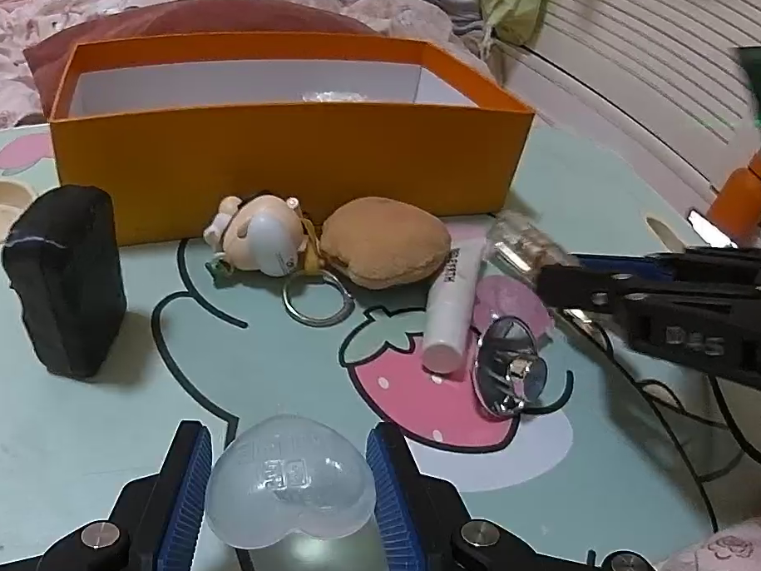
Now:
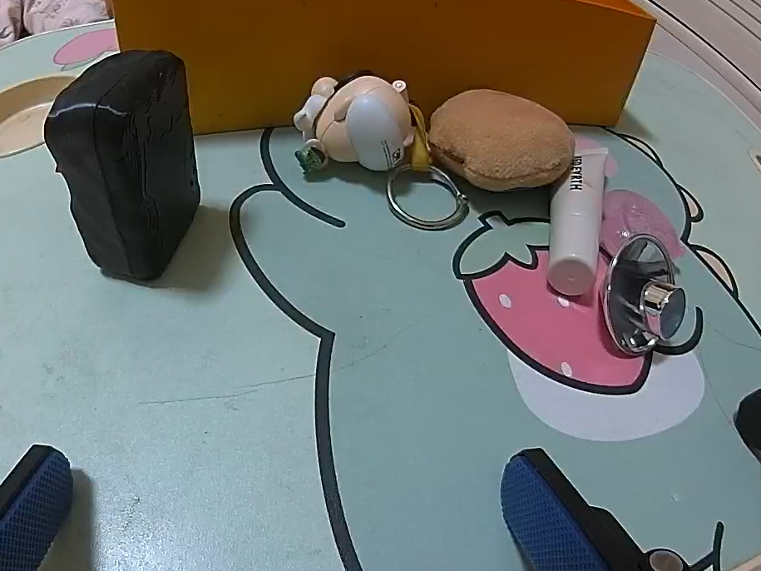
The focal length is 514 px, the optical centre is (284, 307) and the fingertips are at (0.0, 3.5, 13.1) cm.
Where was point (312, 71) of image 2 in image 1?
[221, 185]
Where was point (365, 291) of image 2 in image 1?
[264, 381]
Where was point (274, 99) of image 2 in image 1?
[187, 213]
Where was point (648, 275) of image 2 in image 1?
[514, 349]
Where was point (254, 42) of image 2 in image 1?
[170, 167]
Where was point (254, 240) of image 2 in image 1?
[171, 341]
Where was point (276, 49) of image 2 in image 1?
[189, 168]
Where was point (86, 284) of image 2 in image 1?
[34, 378]
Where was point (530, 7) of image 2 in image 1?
[415, 118]
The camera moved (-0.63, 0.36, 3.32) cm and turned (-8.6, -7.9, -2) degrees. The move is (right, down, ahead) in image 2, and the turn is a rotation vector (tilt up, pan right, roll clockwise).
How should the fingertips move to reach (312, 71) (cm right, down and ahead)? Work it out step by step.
In image 1: (221, 185)
Lens distortion: too large to triangulate
Depth by eye: about 17.9 cm
Right of the camera: about 1.1 cm
Down from the camera: about -8.9 cm
From the fingertips = (right, down, depth) - fingertips = (1.1, -8.9, 17.9) - (0.0, 3.5, 13.1) = (1.1, -12.4, 4.8) cm
Between the fingers? no
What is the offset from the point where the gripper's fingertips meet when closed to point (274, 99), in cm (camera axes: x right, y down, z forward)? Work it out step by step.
In image 1: (187, 213)
Lens distortion: too large to triangulate
Depth by eye: about 18.7 cm
Right of the camera: about -0.4 cm
Down from the camera: about -8.0 cm
From the fingertips = (right, down, depth) - fingertips = (-0.4, -8.0, 18.7) - (0.0, 3.5, 13.1) = (-0.4, -11.5, 5.6) cm
Between the fingers? no
